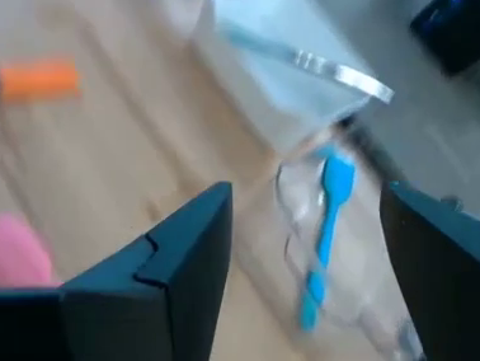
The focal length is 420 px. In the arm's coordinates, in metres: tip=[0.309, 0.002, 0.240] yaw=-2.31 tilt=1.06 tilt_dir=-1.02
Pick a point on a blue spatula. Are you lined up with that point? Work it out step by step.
Blue spatula: pixel (323, 238)
Spot straight below the gripper: (129, 346)
Gap right in the picture ≈ 0.172 m
Gap up in the picture ≈ 0.114 m
Picture right, in the arm's axes = (cos(yaw), sin(yaw)) = (cos(-2.31), sin(-2.31)) = (-0.674, -0.739)
Picture up, in the arm's axes = (-sin(yaw), cos(yaw)) = (0.739, -0.674)
Move = gap right * picture right + gap up * picture up = 0.172 * (-0.674, -0.739) + 0.114 * (0.739, -0.674) = (-0.032, -0.204) m
New position = tip + move = (0.309, 0.002) + (-0.032, -0.204) = (0.277, -0.202) m
Length of the move = sqrt((-0.032)^2 + (-0.204)^2) = 0.206 m
Lined up (within 0.02 m)? 0.206 >= 0.02, so no
